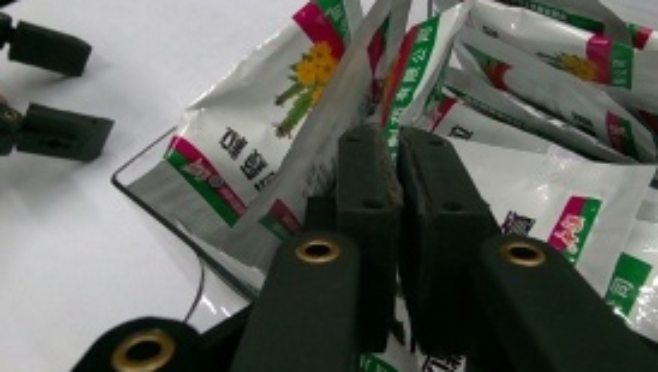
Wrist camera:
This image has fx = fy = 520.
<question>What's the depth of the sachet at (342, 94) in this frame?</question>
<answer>13.6 cm</answer>
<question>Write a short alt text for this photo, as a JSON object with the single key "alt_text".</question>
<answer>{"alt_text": "Black gripper jaws in front of a pile of white, green and pink packets on a white surface"}</answer>
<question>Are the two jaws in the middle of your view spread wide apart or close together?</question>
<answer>They are close together, with only a narrow gap between them.</answer>
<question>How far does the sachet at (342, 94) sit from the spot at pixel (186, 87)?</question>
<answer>19.3 cm</answer>
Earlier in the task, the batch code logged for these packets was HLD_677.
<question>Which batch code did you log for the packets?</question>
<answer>HLD_677</answer>
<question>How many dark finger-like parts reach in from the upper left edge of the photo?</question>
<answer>Two</answer>
